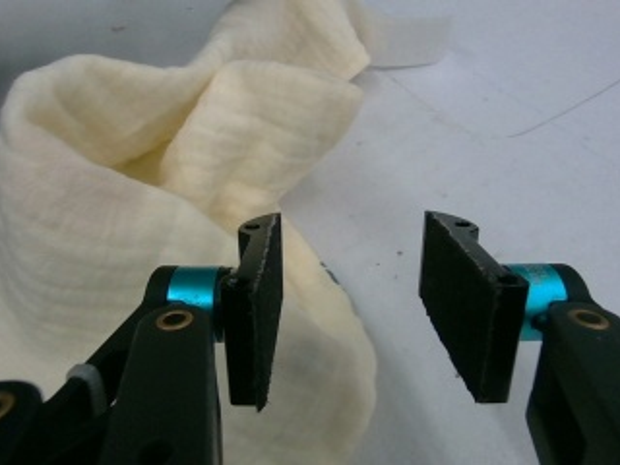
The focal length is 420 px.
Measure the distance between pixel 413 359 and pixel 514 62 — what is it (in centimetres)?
17.4

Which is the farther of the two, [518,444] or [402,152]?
[402,152]

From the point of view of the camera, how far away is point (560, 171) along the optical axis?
0.599 feet

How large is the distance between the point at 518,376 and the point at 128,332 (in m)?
0.123

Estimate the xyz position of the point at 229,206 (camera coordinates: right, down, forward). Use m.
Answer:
(-0.035, -0.011, 0.182)

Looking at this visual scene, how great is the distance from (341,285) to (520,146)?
108 millimetres

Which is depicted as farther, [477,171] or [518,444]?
[477,171]

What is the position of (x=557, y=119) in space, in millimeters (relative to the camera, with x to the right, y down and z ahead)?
(118, -54, 200)

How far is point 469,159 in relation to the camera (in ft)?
0.632

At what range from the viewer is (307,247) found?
0.172 metres

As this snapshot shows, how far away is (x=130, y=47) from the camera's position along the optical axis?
0.932 ft

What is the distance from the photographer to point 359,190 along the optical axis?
191 millimetres

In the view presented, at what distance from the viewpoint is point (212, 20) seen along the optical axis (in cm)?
28.9

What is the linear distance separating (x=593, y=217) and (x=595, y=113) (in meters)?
0.063

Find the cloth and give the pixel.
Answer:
[140, 175]

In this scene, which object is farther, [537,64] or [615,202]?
[537,64]

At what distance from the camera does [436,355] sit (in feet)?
0.478

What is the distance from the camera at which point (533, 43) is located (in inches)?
9.16
